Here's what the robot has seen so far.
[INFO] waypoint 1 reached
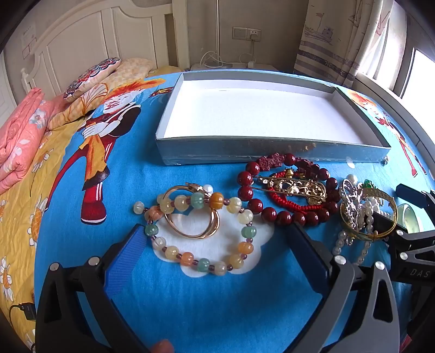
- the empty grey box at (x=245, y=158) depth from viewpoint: 14.2 centimeters.
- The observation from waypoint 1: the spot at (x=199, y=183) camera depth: 13.7 centimeters.
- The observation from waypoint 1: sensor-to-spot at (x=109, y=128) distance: 19.2 centimeters.
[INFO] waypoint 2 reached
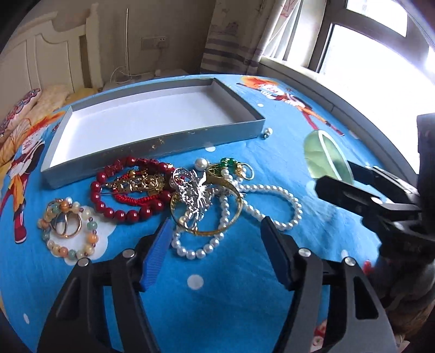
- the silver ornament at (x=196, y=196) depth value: 14.4 centimeters.
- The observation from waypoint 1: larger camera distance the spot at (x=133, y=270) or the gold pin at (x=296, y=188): The gold pin at (x=296, y=188).
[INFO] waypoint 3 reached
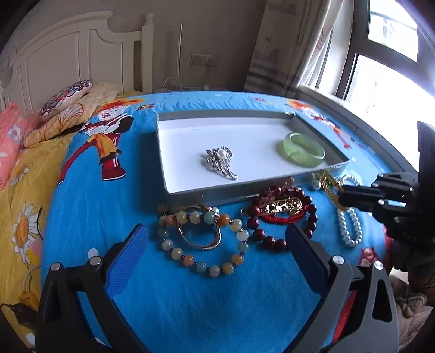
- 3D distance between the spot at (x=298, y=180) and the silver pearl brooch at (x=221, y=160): 9.7 centimeters.
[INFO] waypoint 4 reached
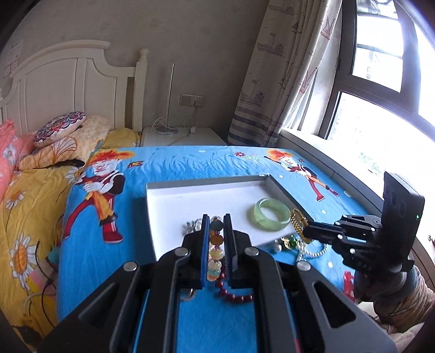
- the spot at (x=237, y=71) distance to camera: 107.2 centimeters.
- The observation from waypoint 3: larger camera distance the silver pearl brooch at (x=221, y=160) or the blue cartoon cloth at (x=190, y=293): The silver pearl brooch.
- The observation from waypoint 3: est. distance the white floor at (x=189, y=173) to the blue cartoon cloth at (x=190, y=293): 12.9 centimeters.
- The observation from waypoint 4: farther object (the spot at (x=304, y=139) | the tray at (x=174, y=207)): The spot at (x=304, y=139).
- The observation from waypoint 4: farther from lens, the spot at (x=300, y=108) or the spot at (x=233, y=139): The spot at (x=233, y=139).
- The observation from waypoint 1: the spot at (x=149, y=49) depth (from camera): 70.8 centimeters.
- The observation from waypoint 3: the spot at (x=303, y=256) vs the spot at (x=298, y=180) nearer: The spot at (x=303, y=256).
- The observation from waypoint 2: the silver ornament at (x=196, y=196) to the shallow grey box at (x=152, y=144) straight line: 7.1 centimeters.
